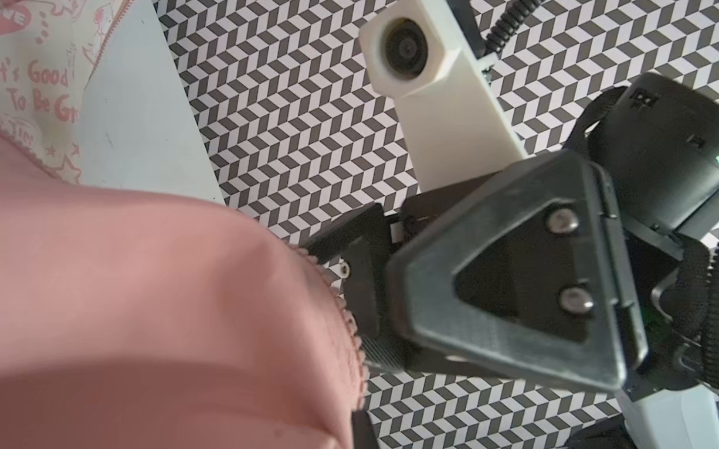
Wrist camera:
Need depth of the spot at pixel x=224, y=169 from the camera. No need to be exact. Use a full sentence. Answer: The image puts the spot at pixel x=224, y=169 at a depth of 70 cm.
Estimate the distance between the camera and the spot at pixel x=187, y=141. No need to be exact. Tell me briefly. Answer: The depth at the spot at pixel x=187, y=141 is 52 cm.
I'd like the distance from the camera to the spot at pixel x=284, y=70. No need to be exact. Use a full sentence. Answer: The distance from the camera to the spot at pixel x=284, y=70 comes out to 65 cm.
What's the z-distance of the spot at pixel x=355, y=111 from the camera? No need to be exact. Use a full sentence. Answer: From the lens, the spot at pixel x=355, y=111 is about 65 cm away.
